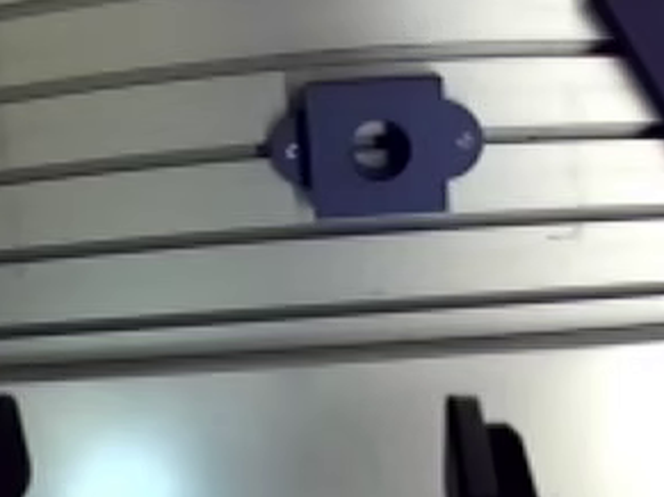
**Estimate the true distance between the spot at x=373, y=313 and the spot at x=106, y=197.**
176mm.

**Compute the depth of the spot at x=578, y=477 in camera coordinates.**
546mm.

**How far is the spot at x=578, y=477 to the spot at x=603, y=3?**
302mm.

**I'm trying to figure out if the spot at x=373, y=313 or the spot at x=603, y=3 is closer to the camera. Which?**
The spot at x=603, y=3.

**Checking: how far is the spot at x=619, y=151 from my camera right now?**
495mm.

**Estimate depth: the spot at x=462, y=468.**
134mm.

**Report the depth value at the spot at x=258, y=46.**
484mm.

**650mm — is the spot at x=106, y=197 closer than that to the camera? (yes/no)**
Yes.

